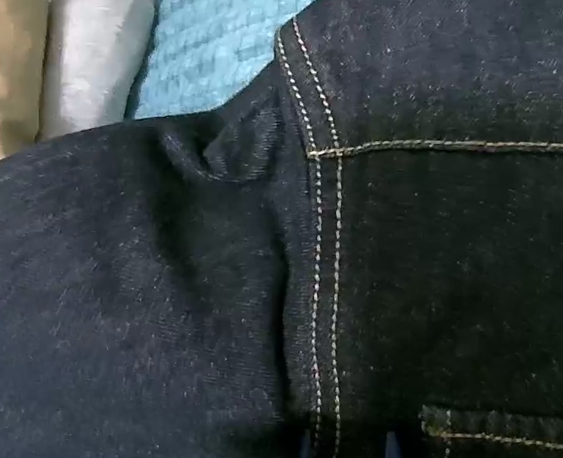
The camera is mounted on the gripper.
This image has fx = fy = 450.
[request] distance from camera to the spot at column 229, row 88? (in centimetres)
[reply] Roughly 21.8 centimetres from the viewpoint.
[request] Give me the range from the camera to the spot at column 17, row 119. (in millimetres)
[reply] Estimated at 219 millimetres.
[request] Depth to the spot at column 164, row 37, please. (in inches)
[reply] About 10.5 inches.
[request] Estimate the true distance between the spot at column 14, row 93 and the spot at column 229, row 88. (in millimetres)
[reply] Around 127 millimetres.
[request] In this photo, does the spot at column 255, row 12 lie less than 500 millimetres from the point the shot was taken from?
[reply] Yes
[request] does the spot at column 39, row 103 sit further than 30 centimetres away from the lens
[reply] No
